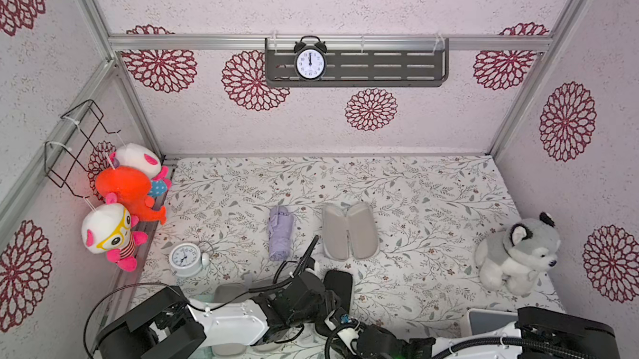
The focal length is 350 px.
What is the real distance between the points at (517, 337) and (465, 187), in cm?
74.3
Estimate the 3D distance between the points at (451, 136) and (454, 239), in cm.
39.9
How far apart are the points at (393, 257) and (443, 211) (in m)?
0.24
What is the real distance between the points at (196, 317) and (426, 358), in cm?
40.4
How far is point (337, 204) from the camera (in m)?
1.11
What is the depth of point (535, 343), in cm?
48.6
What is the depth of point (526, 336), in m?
0.49
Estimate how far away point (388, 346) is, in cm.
62.5
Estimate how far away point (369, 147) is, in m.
1.28
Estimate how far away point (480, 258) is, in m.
0.96
